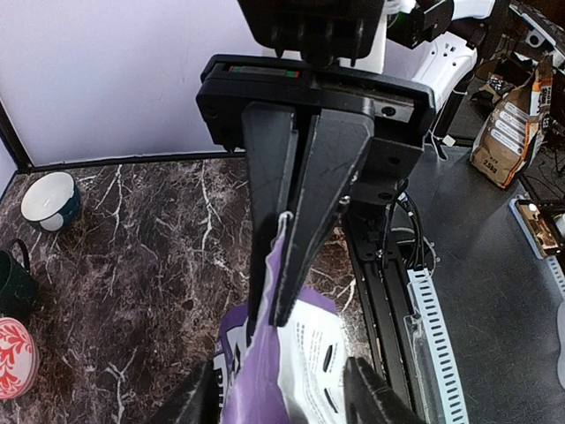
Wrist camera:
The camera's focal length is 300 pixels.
the spot at pixel column 321, row 376 depth value (cm) = 16.1
closest between the spot at pixel column 163, row 182 and the spot at pixel column 202, row 41 = spot at pixel column 202, row 41
depth of the spot at pixel column 71, row 223 (cm) = 45.4
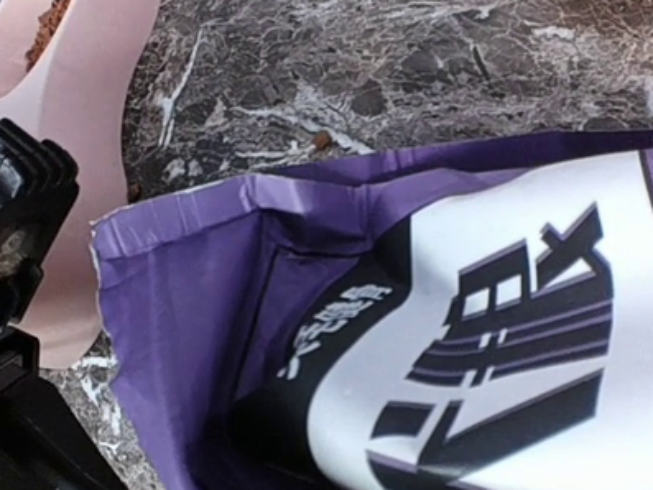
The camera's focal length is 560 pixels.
the spot at pixel column 91, row 102 depth value (cm) = 30.0
closest between the spot at pixel column 402, row 76 and the spot at pixel column 240, row 211 = spot at pixel column 240, row 211
depth of the spot at pixel column 329, row 349 (cm) = 9.2
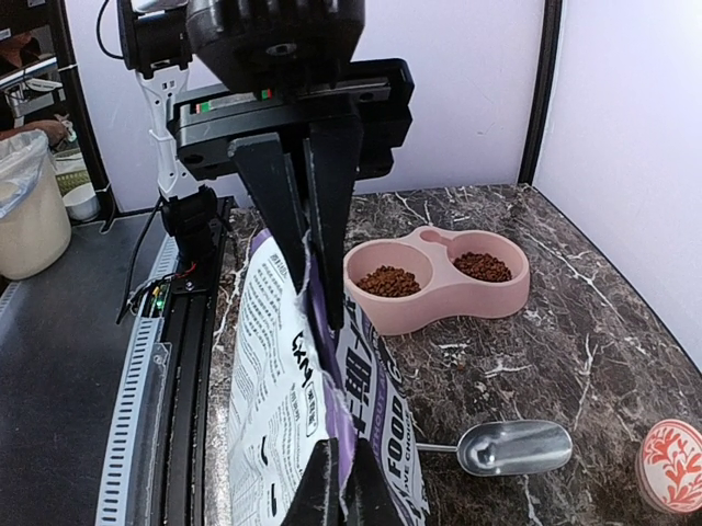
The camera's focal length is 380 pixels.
the spot at pixel column 406, row 32 depth value (cm) = 63.6
closest between the spot at pixel column 178, row 328 and the spot at pixel column 65, row 481 = spot at pixel column 65, row 481
depth of the spot at pixel column 507, row 207 (cm) = 74.8
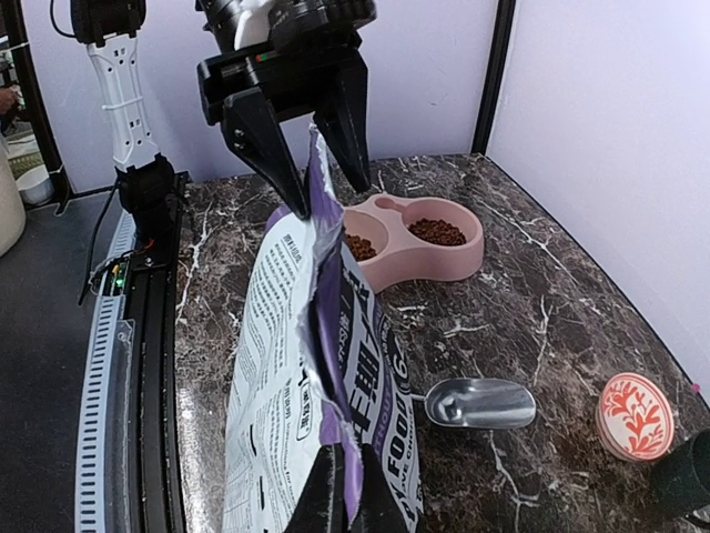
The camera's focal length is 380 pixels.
the spot at pixel column 630, row 424 depth value (cm) = 35.3
closest between the spot at pixel column 205, row 180 and the spot at pixel column 618, row 279 = spot at pixel column 618, row 279
depth of the spot at pixel column 181, row 343 (cm) = 45.0
